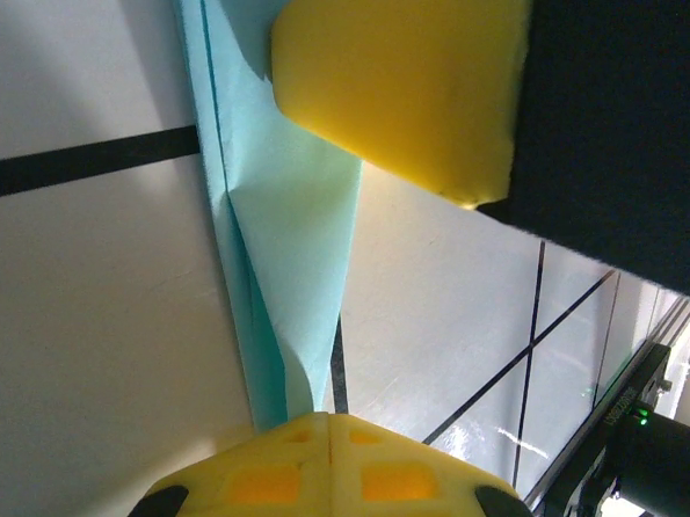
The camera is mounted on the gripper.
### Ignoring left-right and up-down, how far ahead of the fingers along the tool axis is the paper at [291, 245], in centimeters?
0.5

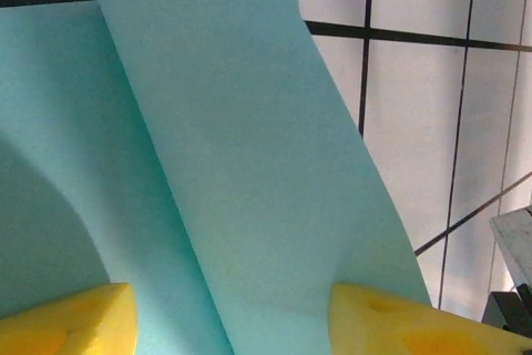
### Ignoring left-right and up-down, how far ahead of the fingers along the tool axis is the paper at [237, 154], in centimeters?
0.8

